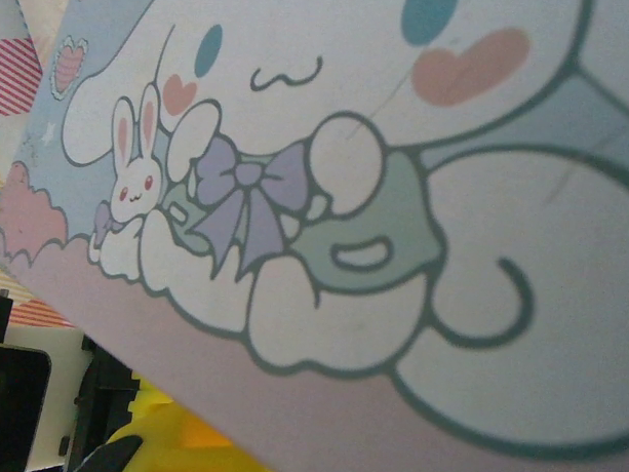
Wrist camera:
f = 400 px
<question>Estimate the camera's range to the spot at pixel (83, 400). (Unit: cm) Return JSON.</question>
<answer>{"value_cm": 15.1}</answer>
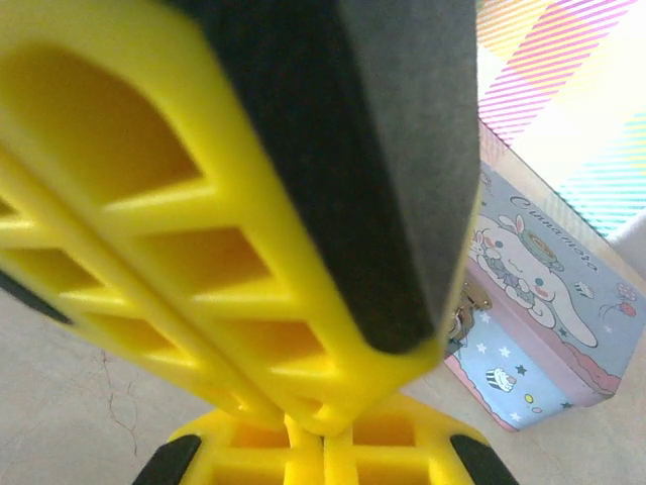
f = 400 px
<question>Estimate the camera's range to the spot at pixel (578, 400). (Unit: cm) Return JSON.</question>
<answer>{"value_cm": 21.9}</answer>
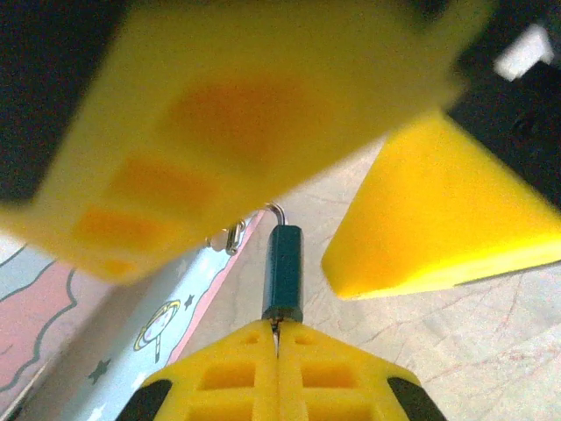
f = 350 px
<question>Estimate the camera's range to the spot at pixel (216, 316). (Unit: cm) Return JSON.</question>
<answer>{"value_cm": 14.7}</answer>
